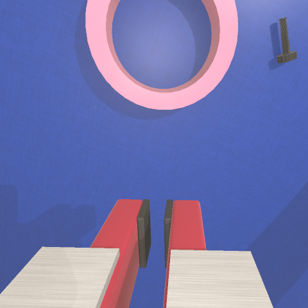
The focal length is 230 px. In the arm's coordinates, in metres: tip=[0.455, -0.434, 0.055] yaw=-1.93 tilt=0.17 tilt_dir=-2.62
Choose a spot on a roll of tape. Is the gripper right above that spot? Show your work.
Roll of tape: at (165, 97)
Where the gripper would land: (155, 135)
Offset right in the picture ≈ 0.009 m
Offset up in the picture ≈ 0.036 m
Picture right, in the arm's axes = (cos(yaw), sin(yaw)) = (cos(-1.93), sin(-1.93)) = (-0.352, -0.936)
Picture up, in the arm's axes = (-sin(yaw), cos(yaw)) = (0.936, -0.352)
Move = offset right · picture right + offset up · picture up = 0.009 · (-0.352, -0.936) + 0.036 · (0.936, -0.352) = (0.031, -0.021) m
Goal = tip + move = (0.455, -0.434) + (0.031, -0.021) = (0.486, -0.455) m
Distance to move = √(0.031² + (-0.021)²) = 0.037 m
Lined up (within 0.02 m)? 0.037 ≥ 0.02, so no
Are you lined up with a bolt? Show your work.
Bolt: at (285, 44)
Where the gripper would land: (155, 135)
Offset right in the picture ≈ 0.103 m
Offset up in the picture ≈ 0.073 m
Picture right, in the arm's axes = (cos(yaw), sin(yaw)) = (cos(-1.93), sin(-1.93)) = (-0.352, -0.936)
Picture up, in the arm's axes = (-sin(yaw), cos(yaw)) = (0.936, -0.352)
Move = offset right · picture right + offset up · picture up = 0.103 · (-0.352, -0.936) + 0.073 · (0.936, -0.352) = (0.032, -0.122) m
Goal = tip + move = (0.455, -0.434) + (0.032, -0.122) = (0.487, -0.556) m
Distance to move = √(0.032² + (-0.122)²) = 0.126 m
Lined up (within 0.02 m)? 0.126 ≥ 0.02, so no
